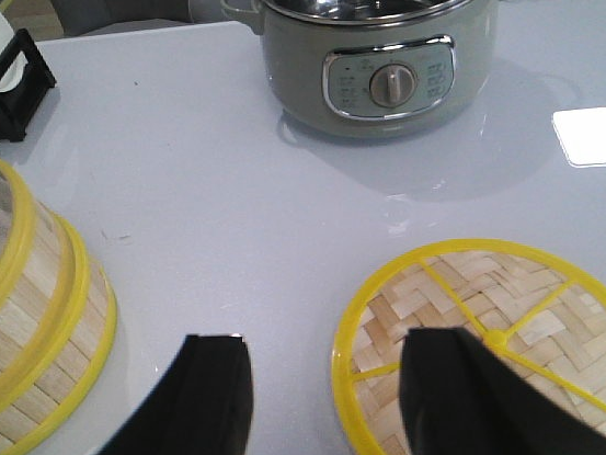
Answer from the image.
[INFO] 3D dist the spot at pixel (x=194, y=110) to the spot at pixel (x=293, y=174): 17.4 centimeters
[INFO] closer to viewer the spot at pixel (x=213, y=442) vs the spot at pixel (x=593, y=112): the spot at pixel (x=213, y=442)
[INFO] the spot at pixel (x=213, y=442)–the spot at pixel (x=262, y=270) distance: 40.0 centimeters
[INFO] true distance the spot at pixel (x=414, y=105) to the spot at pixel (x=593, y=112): 20.3 centimeters
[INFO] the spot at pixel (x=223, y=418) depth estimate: 8.2 centimeters
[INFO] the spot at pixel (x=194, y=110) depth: 64.5 centimeters
